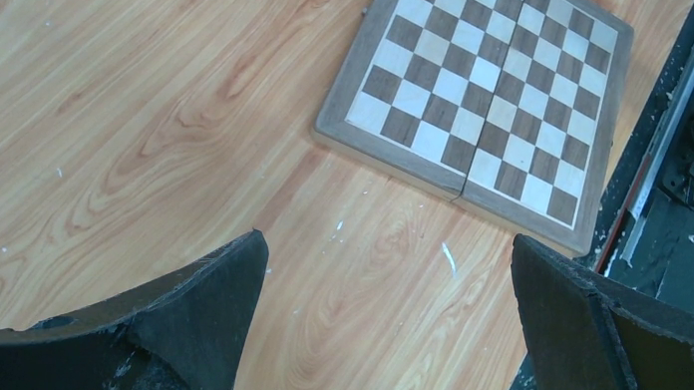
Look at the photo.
Operator: Along the viewing direction, how far away is the chessboard near (472, 103)?
1) 3283 millimetres 2) 1648 millimetres 3) 415 millimetres 4) 827 millimetres
Robot: 3
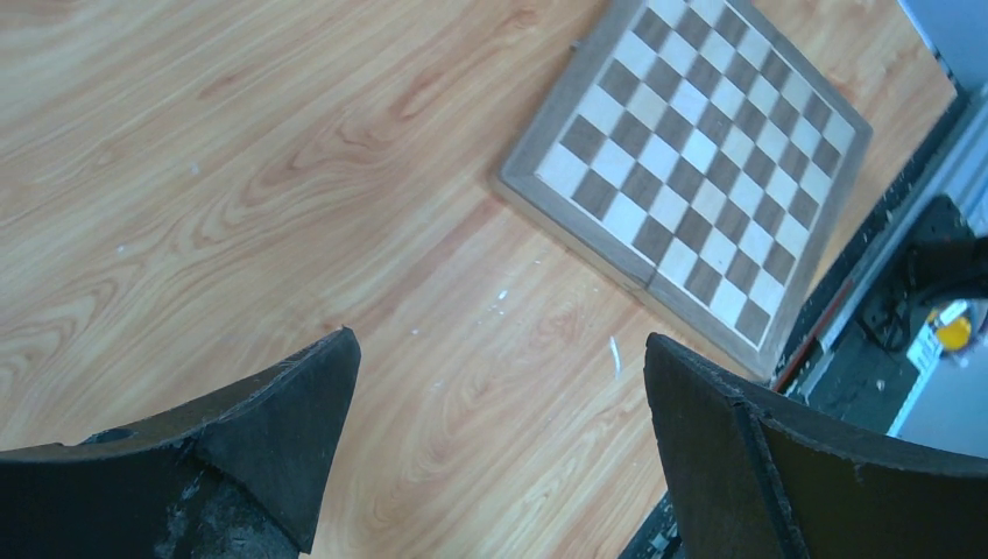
Operator: Along the viewing direction, how far away is the chessboard near (687, 156)?
1) 119 millimetres 2) 222 millimetres 3) 63 millimetres 4) 414 millimetres
Robot: 4
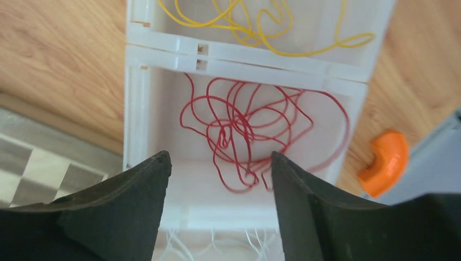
Operator: Along the viewing direction, how far away is the white three-compartment tray near (202, 207)?
1) 185 millimetres 2) 100 millimetres
Robot: 1
